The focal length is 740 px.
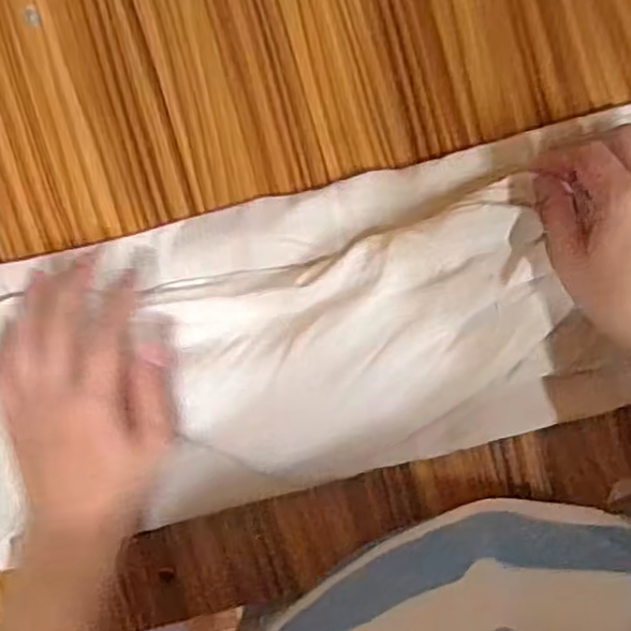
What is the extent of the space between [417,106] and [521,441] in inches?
9.60

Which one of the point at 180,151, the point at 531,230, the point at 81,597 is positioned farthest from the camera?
the point at 180,151

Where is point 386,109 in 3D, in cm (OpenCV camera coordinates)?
(5.0, -14.1, 52.9)

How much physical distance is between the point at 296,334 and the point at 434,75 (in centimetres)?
20.4

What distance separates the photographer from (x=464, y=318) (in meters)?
0.48

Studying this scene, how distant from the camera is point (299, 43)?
1.759 ft

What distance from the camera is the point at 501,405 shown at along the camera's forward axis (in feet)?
1.67

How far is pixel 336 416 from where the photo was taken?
49.7 centimetres

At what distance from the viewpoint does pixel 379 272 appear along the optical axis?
47.8cm

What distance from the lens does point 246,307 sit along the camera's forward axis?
50.1 cm

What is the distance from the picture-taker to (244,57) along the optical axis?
53.9 centimetres

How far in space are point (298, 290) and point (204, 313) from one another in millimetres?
66

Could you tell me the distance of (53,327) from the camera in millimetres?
460

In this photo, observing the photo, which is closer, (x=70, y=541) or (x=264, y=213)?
(x=70, y=541)

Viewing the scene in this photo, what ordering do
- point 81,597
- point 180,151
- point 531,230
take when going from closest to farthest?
point 81,597, point 531,230, point 180,151

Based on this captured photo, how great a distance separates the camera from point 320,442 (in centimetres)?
50.2

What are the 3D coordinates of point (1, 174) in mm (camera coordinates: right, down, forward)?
(-222, -98, 552)

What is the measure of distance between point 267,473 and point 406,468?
0.319 feet

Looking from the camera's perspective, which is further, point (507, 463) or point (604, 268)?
point (507, 463)

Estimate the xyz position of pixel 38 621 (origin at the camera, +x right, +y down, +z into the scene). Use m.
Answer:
(-0.155, 0.172, 0.409)

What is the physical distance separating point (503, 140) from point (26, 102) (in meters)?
0.34

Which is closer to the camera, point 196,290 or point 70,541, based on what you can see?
point 70,541

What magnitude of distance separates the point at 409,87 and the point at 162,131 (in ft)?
0.57
